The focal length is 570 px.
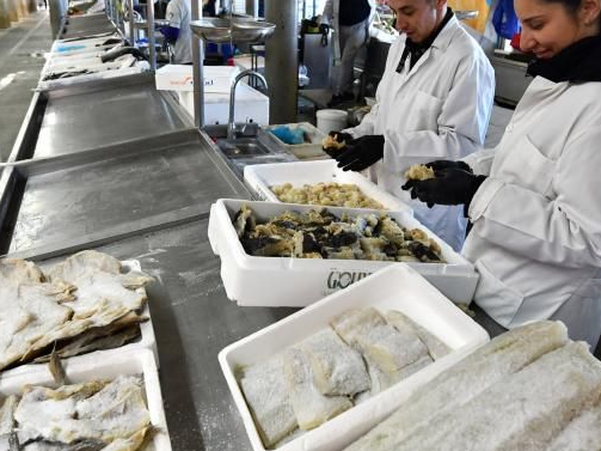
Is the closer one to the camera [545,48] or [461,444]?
[461,444]

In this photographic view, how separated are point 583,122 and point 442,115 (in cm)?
117

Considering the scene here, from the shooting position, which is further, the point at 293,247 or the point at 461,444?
the point at 293,247

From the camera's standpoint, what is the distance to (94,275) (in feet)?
5.46

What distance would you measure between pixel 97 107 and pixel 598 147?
462 cm

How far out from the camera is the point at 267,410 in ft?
3.67

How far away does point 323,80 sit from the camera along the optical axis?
10680mm

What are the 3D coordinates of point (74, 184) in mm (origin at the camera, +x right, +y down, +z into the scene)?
(-1261, -228, 3166)

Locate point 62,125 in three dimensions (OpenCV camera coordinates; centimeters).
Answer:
(-200, -84, 475)

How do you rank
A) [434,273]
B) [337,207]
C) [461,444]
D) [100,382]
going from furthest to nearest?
[337,207]
[434,273]
[100,382]
[461,444]

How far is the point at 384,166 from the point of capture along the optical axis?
3038 mm

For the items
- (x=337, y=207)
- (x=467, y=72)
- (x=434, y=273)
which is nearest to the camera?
(x=434, y=273)

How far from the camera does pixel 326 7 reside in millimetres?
10457

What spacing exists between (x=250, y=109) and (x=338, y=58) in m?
6.80

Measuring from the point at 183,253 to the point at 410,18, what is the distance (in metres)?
1.63

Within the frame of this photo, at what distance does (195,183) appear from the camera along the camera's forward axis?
116 inches

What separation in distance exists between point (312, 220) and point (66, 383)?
0.93 meters

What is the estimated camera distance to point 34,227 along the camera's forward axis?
2.66 m

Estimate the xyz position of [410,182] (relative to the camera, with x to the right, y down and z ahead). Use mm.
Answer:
(389, -154, 2015)

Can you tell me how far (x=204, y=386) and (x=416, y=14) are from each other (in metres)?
2.12

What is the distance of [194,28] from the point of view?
3.10 m

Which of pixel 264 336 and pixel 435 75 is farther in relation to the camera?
pixel 435 75

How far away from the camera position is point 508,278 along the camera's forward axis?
6.44ft
